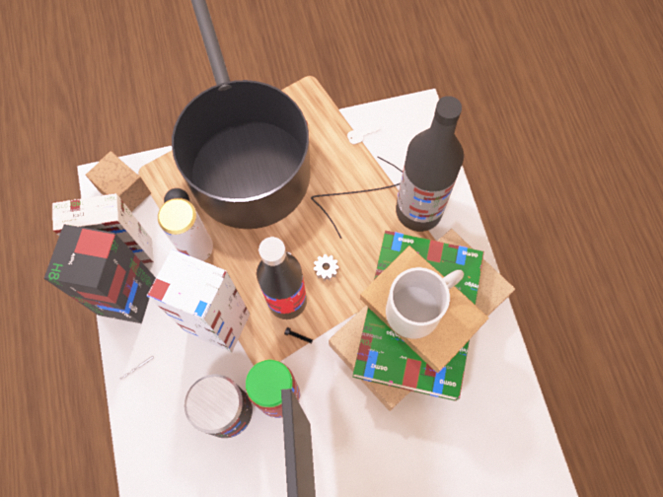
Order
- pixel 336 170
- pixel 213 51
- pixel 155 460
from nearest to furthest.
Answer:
1. pixel 155 460
2. pixel 213 51
3. pixel 336 170

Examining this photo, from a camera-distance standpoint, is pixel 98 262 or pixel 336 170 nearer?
pixel 98 262

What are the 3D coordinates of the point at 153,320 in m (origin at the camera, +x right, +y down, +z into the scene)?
(-0.266, 0.109, 0.975)

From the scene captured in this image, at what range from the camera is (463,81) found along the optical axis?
1.82 m

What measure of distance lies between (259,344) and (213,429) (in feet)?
0.57

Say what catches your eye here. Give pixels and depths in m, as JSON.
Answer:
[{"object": "bottle", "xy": [280, 280], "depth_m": 0.818}, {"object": "box", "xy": [118, 180], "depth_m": 0.984}, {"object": "jar", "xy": [269, 386], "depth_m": 0.804}, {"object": "gear", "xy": [329, 272], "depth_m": 0.976}]

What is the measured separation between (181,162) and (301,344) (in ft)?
1.07

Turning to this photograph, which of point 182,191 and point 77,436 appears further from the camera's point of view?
point 77,436

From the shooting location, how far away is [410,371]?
0.87m

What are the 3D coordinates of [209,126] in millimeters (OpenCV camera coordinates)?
(-196, -196, 1048)

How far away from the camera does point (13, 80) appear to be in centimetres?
184.5

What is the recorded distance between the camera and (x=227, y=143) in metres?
1.07

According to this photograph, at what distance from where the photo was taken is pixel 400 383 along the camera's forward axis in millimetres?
862

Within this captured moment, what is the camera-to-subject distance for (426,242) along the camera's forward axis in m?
0.93

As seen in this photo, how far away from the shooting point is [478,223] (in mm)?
1020

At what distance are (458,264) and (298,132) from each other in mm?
333

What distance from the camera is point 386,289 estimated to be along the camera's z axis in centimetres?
87.8

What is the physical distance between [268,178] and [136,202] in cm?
21.1
